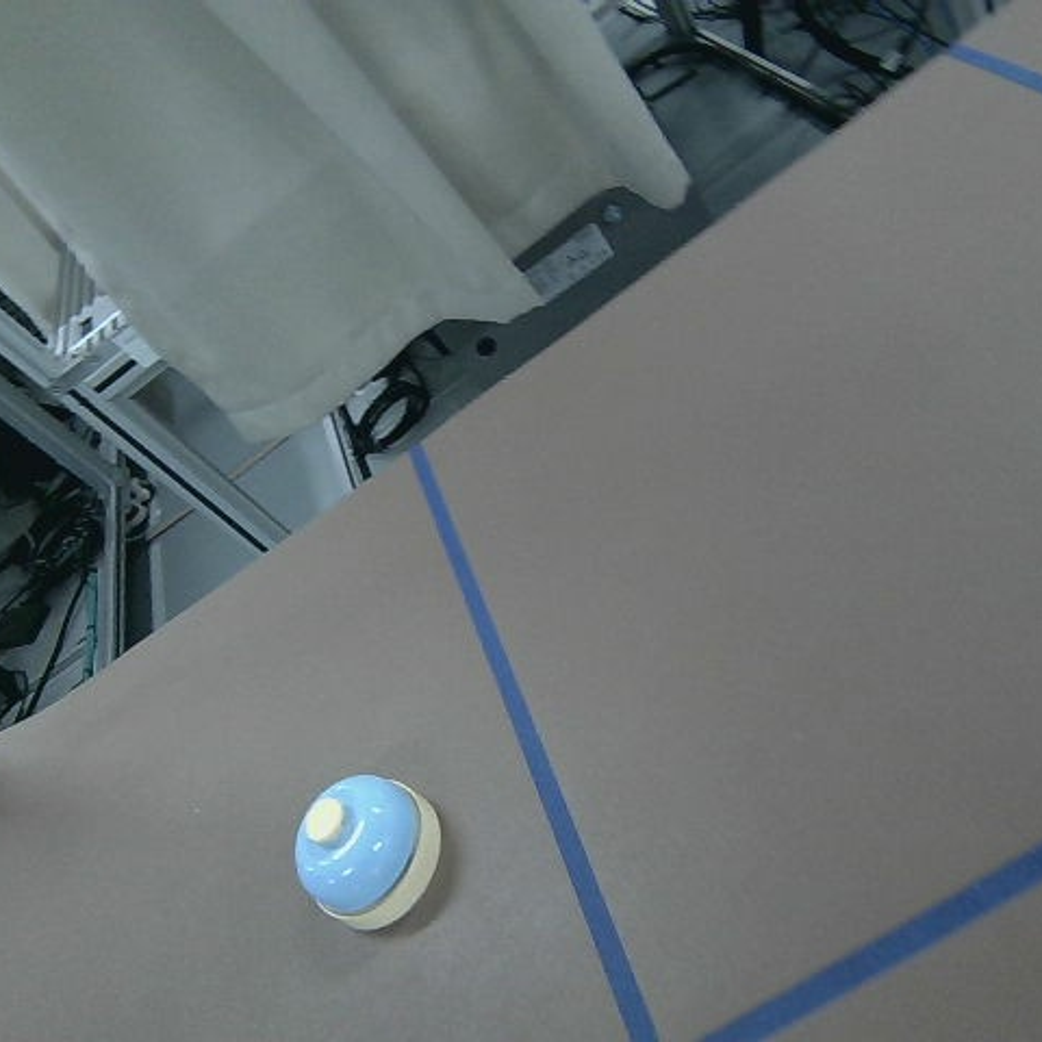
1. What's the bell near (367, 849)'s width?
The breadth of the bell near (367, 849) is about 6.2 centimeters.
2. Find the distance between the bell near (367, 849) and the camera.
From the viewpoint of this photo, the bell near (367, 849) is 43.3 centimeters away.
